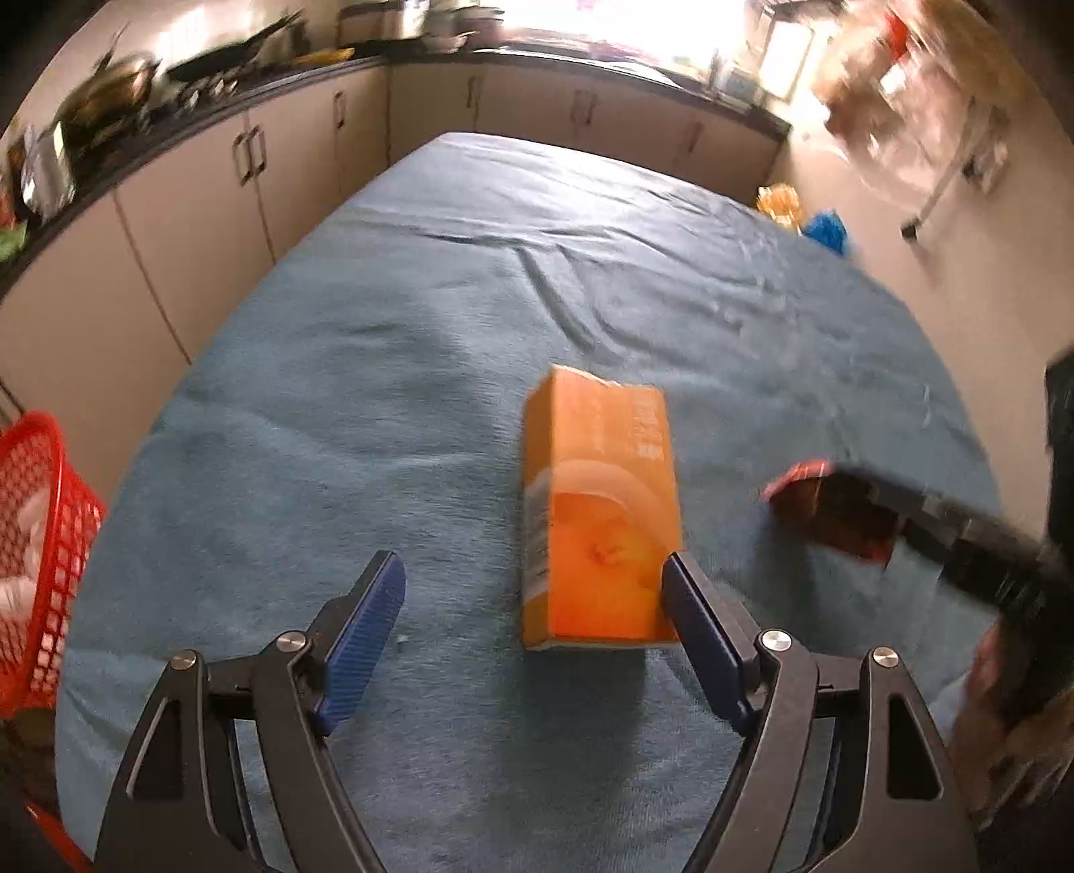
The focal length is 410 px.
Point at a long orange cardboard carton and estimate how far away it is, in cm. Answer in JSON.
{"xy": [597, 517], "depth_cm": 12.7}
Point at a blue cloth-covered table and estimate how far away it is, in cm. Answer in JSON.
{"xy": [402, 322], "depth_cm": 19.4}
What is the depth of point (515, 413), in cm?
17.5
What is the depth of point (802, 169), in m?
0.859
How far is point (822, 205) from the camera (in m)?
0.777
